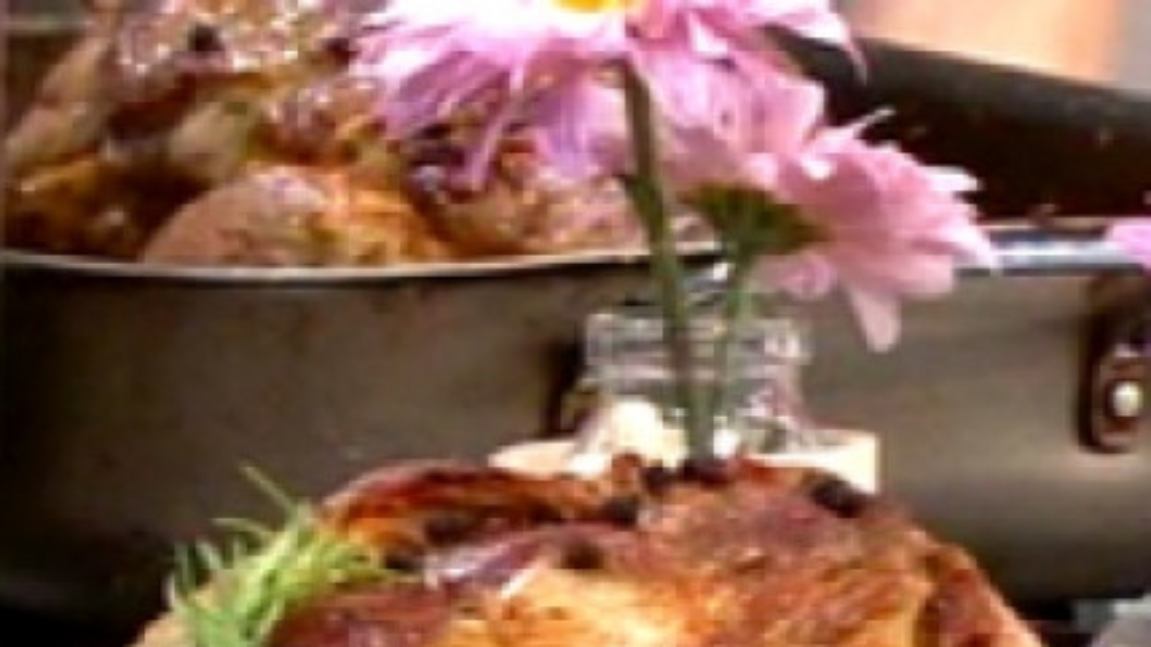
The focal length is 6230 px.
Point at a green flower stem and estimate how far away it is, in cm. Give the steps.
Pixel: (664, 261)
Edges: (626, 65), (701, 455)
Span in the image = sqrt((701 - 626)^2 + (455 - 65)^2) = 397 px
Physical span ≈ 8.0 cm
Depth = focal length * physical span / span in the image = 6230 * 8.0 / 397 = 125.5 cm
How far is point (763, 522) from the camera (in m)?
1.157
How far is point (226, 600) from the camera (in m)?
1.131
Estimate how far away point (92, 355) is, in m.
1.471
